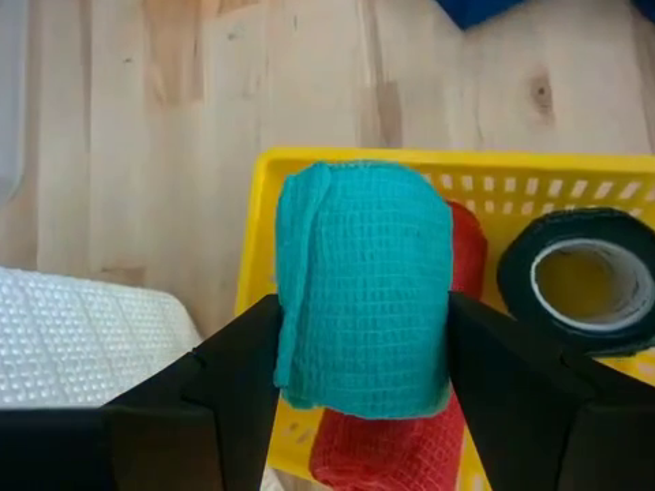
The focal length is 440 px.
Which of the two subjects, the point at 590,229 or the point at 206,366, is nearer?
the point at 206,366

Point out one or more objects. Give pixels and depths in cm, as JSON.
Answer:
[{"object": "red roll", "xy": [381, 437], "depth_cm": 11.8}, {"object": "teal bandage roll", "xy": [359, 278], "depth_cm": 10.4}, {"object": "dark roll", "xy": [597, 278], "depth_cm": 14.8}]

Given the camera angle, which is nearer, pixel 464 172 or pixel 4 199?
pixel 464 172

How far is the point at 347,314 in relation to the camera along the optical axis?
10.4 cm

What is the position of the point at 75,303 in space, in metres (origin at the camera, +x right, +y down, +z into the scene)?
(-0.104, 0.024, 0.183)

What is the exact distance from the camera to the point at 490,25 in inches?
7.91

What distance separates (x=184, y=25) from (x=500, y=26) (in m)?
0.18

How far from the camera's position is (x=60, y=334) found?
16.6 centimetres

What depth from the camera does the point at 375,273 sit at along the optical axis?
10.4 centimetres

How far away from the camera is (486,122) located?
0.20 meters

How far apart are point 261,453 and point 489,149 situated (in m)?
0.17

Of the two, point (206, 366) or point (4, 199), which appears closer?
point (206, 366)

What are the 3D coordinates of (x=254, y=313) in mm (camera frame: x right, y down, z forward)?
(-15, 14, 91)

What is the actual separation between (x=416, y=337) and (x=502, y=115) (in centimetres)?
13.7

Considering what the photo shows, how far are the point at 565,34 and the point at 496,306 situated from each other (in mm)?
123

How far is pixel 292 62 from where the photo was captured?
238 millimetres

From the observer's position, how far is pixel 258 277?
0.17 m

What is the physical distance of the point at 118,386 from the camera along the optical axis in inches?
6.77
